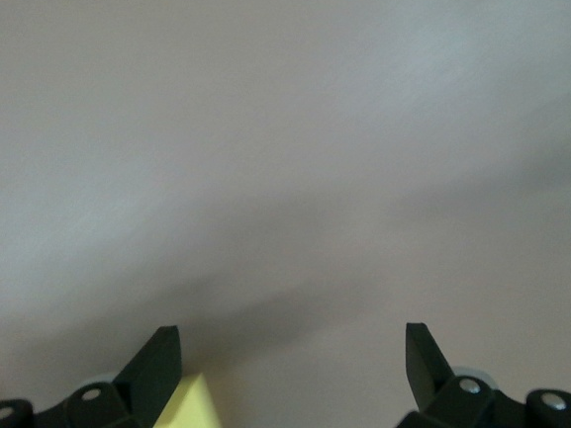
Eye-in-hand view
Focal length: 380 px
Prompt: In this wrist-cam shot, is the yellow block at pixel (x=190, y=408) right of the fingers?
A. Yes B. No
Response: B. No

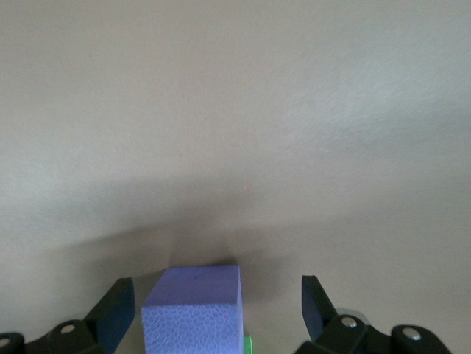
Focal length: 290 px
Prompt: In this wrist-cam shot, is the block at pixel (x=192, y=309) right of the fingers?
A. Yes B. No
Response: B. No

